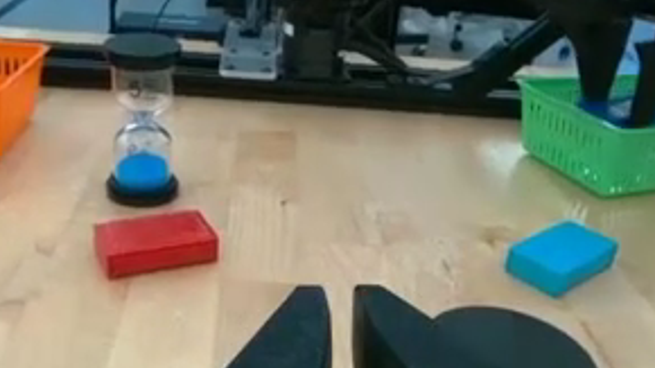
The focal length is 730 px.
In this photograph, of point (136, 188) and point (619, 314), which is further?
point (136, 188)

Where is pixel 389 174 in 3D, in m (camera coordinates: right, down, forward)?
(0.043, -0.007, 0.532)

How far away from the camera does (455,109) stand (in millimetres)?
660

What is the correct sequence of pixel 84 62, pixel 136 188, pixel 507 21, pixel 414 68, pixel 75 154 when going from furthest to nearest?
pixel 507 21
pixel 414 68
pixel 84 62
pixel 75 154
pixel 136 188

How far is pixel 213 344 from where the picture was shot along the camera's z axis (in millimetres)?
338

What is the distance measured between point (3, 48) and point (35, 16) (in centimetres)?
271.5

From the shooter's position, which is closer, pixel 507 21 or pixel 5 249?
pixel 5 249

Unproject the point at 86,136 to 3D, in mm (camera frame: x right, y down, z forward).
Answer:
(-179, -35, 530)

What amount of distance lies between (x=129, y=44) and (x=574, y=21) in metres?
0.31

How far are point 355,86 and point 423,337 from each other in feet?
1.86

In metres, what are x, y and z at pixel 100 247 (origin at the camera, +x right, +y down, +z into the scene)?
(-0.121, 0.034, 0.380)

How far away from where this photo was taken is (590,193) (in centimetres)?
54.3

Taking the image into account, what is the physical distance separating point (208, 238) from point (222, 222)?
49mm

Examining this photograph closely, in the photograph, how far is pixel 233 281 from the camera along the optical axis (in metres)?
0.39

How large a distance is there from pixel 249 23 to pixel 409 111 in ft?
0.69

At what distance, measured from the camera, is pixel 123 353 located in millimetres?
325

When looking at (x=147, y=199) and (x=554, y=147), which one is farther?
(x=554, y=147)

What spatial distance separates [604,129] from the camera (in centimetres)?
51.5

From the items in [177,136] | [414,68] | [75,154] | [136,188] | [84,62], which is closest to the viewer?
[136,188]

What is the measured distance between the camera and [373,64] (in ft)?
2.27

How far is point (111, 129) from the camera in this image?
0.55 metres

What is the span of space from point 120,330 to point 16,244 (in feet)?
0.32

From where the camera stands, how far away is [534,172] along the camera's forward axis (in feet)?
1.84
